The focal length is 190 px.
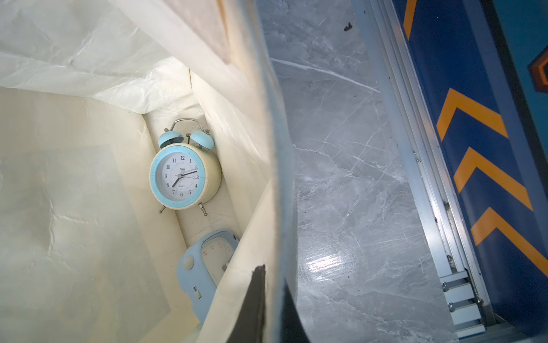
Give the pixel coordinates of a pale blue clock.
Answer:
(204,267)

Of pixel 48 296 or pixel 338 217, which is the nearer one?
pixel 48 296

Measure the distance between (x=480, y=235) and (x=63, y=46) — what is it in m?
0.550

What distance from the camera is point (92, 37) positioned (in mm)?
152

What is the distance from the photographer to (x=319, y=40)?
0.966ft

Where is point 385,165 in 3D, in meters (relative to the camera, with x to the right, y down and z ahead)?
(0.174, -0.005, 0.287)

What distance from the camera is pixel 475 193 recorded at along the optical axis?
0.291 metres

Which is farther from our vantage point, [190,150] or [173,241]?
[173,241]

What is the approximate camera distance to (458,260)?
307mm

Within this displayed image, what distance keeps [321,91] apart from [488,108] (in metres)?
0.206

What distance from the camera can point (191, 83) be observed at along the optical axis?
28.8cm

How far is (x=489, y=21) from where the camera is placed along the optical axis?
214mm

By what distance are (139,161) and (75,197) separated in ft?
0.273

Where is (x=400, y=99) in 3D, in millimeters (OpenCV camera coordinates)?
(219, -106, 318)

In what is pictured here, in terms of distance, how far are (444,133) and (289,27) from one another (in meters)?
0.297

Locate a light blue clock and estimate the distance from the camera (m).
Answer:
[183, 175], 0.265 m

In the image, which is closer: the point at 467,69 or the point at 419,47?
the point at 467,69

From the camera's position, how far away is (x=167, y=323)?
0.263m

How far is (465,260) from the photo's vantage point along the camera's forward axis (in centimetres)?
31.0
